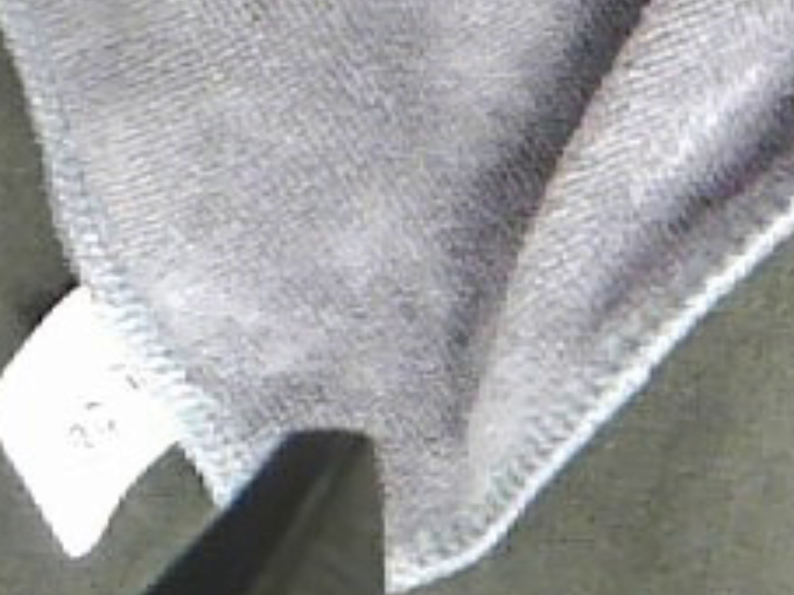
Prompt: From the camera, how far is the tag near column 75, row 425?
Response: 8.6 inches

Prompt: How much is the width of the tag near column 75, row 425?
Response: 0.8 inches

